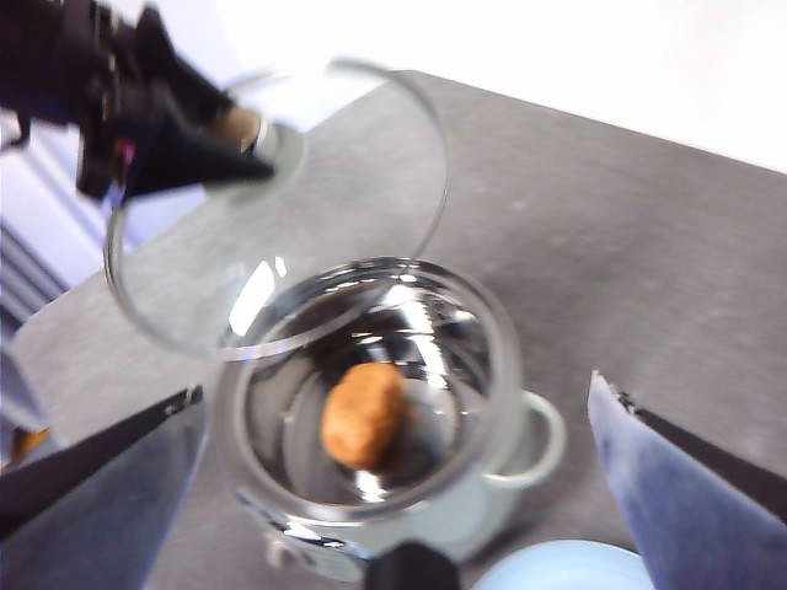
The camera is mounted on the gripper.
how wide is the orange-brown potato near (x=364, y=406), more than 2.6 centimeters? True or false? True
